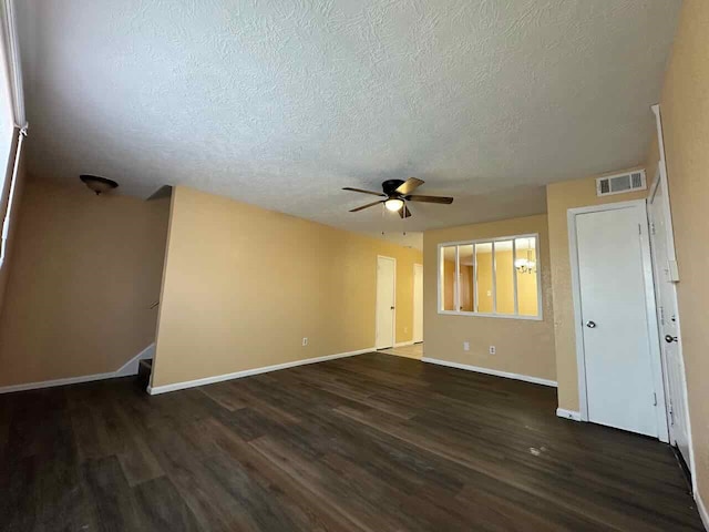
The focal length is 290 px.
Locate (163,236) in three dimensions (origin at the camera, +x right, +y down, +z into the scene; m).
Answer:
(-3.06, -0.47, 4.63)

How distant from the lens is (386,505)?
169 centimetres

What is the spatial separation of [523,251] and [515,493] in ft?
12.7

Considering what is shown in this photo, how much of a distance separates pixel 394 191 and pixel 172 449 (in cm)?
303

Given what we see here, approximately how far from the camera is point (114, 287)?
4152 mm

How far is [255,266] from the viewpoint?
447 cm

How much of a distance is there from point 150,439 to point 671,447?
4341 millimetres

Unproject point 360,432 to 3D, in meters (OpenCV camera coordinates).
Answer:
(0.05, 1.50, 2.60)

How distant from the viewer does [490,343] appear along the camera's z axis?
15.6 ft

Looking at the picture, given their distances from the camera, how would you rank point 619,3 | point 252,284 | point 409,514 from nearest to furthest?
point 619,3 → point 409,514 → point 252,284

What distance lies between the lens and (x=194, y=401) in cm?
322

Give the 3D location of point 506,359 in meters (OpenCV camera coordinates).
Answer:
(2.39, 1.47, 4.54)

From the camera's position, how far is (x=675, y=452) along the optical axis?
2334mm

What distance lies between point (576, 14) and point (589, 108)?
2.89 ft

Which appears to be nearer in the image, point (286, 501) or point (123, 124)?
point (286, 501)

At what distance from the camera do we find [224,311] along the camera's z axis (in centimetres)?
408

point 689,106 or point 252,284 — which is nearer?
point 689,106

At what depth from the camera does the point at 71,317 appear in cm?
381

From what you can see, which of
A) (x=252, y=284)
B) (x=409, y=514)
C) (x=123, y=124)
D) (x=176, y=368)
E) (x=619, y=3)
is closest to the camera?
(x=619, y=3)

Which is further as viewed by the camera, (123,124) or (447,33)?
(123,124)

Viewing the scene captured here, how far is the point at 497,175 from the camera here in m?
3.13

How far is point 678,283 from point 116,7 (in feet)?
11.6

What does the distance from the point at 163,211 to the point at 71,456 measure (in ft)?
11.5
